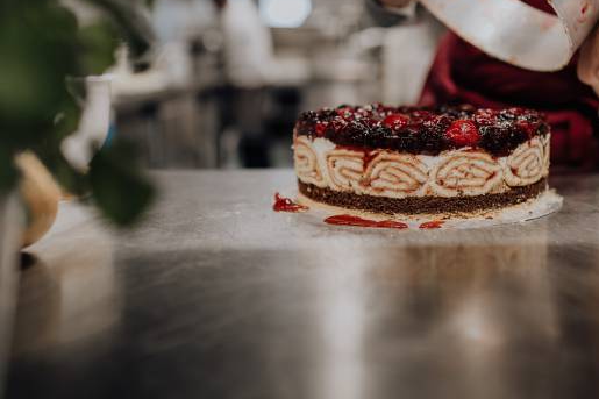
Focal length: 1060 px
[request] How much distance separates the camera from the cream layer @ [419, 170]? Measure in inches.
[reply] Depth: 42in.
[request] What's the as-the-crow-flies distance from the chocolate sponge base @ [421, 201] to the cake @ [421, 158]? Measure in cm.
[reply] 4cm or so.
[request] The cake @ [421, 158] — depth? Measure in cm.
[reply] Its depth is about 107cm.
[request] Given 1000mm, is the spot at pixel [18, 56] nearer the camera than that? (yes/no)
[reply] Yes.
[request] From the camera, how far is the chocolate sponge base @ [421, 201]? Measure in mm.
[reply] The depth is 1073mm.
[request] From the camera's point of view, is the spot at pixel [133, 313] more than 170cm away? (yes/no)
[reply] No.
